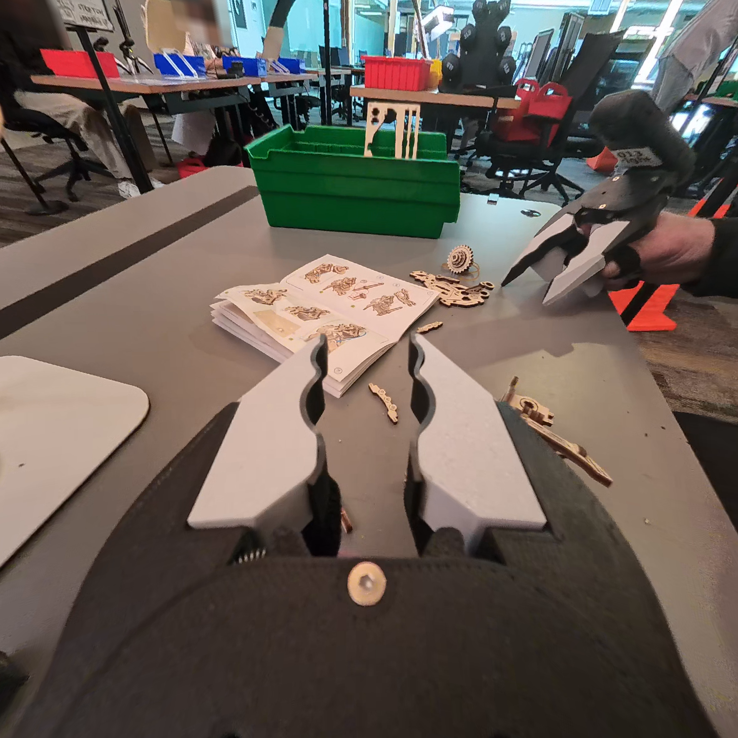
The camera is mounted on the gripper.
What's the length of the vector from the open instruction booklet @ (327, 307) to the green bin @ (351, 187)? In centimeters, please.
20.7 cm
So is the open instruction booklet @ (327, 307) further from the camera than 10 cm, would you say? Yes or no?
yes
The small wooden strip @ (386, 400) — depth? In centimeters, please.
24.1 cm
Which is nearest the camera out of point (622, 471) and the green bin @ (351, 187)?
point (622, 471)
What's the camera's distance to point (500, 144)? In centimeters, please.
201.9 cm
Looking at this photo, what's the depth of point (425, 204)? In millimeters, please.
433 mm
